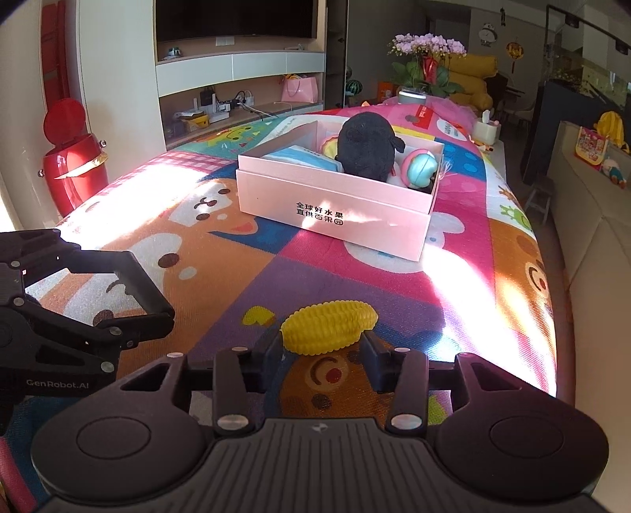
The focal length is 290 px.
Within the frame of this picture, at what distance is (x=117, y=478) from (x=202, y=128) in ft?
6.734

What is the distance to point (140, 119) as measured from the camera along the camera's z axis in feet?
4.027

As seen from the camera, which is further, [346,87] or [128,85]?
[346,87]

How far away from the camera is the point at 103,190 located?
391 mm

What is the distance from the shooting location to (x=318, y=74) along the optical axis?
232.8cm

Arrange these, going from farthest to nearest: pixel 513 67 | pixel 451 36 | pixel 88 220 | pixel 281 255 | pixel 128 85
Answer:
1. pixel 451 36
2. pixel 513 67
3. pixel 128 85
4. pixel 88 220
5. pixel 281 255

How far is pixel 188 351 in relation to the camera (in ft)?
0.601

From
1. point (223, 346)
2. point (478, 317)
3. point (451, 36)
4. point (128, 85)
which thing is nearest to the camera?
point (223, 346)

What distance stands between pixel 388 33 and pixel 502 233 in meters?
4.838

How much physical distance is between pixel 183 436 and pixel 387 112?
1.981 ft

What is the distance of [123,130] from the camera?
116.7 cm

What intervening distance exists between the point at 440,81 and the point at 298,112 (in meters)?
1.442

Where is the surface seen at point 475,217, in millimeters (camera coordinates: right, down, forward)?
(199, -63, 338)

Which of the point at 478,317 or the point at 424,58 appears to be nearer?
the point at 478,317

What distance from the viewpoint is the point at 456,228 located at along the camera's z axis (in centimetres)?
31.5

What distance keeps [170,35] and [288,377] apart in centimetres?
193.5

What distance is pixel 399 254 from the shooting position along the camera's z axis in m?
0.266

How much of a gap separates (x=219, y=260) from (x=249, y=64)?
6.719 feet

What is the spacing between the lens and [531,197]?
4.550ft

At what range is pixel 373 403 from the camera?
160 millimetres

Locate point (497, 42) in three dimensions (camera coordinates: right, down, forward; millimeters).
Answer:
(3338, -4202, 3534)

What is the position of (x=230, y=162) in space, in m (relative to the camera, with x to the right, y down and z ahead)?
(-0.149, -0.173, 0.456)

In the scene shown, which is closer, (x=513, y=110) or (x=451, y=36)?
(x=513, y=110)
